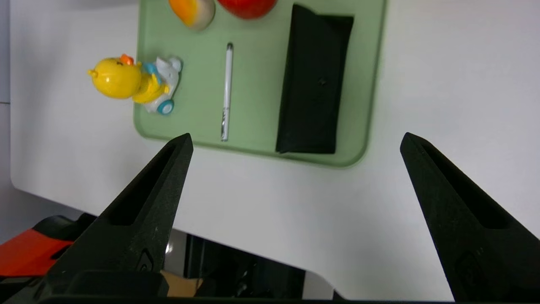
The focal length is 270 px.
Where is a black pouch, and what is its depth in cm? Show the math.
Pixel: (319, 34)
Edge pixels: (284, 78), (341, 85)
Size in pixels = sqrt((341 - 284)^2 + (85 - 78)^2) = 57 px
True size ≈ 6.7 cm
Distance from the camera = focal length * true size / size in pixels = 270 * 6.7 / 57 = 31.7 cm
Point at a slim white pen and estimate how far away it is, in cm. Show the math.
Pixel: (229, 44)
Edge pixels: (224, 141), (230, 42)
Size in pixels = sqrt((230 - 224)^2 + (141 - 42)^2) = 99 px
True size ≈ 14.2 cm
Distance from the camera = focal length * true size / size in pixels = 270 * 14.2 / 99 = 38.7 cm
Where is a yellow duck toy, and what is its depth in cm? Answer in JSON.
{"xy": [124, 79], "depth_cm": 34.6}
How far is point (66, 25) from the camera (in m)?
0.551
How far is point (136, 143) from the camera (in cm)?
48.1
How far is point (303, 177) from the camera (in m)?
0.360
